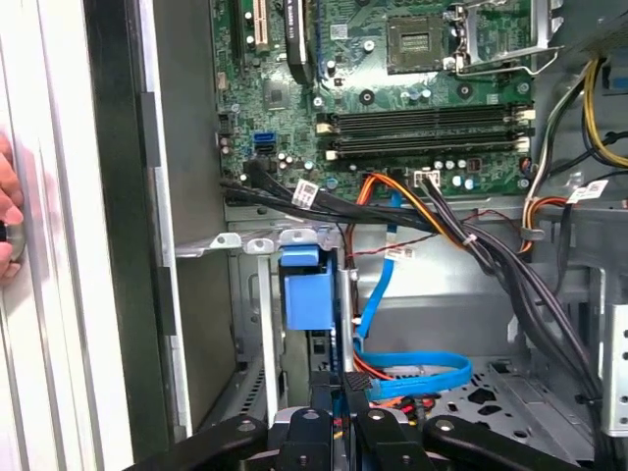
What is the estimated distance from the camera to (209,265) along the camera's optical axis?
289 millimetres

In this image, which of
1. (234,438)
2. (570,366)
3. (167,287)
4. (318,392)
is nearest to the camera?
(234,438)

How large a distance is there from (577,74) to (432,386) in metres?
0.275

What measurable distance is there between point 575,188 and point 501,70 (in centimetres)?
11.2

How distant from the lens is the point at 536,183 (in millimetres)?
292

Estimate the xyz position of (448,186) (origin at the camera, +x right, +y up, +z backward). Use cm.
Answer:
(10.9, 4.2, -30.9)

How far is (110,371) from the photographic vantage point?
0.370 metres

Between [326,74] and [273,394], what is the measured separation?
239mm

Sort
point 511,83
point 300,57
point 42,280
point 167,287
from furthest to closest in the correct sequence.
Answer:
point 42,280
point 511,83
point 300,57
point 167,287

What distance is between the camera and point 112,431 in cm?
37.7

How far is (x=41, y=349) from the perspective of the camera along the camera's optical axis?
37.4 centimetres

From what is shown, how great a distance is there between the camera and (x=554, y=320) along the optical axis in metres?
0.225

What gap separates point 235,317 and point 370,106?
0.211m

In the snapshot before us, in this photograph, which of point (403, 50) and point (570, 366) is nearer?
point (570, 366)

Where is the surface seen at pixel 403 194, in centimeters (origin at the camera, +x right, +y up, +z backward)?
(6.3, 3.1, -26.7)

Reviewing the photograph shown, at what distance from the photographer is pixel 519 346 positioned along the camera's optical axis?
1.089 feet

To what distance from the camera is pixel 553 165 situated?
30.8 centimetres

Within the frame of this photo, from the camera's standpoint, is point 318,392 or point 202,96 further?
point 202,96

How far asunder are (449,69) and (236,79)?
6.59 inches

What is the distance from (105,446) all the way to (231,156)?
0.311m

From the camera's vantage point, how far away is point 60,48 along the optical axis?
0.342 metres

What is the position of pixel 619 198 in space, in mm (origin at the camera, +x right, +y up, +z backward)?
(248, 33, -310)
